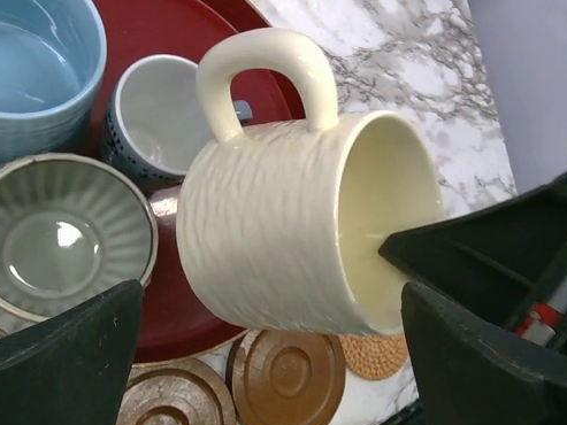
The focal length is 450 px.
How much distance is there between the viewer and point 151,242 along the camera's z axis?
9.49 inches

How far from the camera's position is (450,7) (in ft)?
1.960

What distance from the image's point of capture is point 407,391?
1.421ft

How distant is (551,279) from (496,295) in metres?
0.029

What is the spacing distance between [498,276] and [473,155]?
0.430 metres

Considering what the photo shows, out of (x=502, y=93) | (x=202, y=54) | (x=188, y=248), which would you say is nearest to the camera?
(x=188, y=248)

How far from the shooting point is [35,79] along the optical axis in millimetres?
291

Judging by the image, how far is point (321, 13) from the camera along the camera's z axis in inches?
18.14

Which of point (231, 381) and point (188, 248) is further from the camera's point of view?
point (231, 381)

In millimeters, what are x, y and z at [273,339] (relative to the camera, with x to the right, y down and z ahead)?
(-8, 100, 352)

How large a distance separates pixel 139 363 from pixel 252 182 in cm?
16.7

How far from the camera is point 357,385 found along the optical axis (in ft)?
1.314

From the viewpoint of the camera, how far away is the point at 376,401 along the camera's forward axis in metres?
0.409

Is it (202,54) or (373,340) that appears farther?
(373,340)

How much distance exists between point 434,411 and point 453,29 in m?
0.589

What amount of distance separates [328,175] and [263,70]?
0.274 metres

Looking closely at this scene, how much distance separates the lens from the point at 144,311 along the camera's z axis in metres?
0.307

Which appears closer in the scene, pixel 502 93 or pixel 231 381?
pixel 231 381

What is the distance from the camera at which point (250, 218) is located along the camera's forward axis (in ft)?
0.559

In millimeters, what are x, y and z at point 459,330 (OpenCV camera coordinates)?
(39, 26, 98)

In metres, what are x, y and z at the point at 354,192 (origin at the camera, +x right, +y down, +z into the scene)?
(0.036, -0.010, 0.228)

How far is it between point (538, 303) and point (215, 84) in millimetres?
143

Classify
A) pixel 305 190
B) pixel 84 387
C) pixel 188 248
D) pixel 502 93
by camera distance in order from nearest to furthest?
1. pixel 84 387
2. pixel 305 190
3. pixel 188 248
4. pixel 502 93
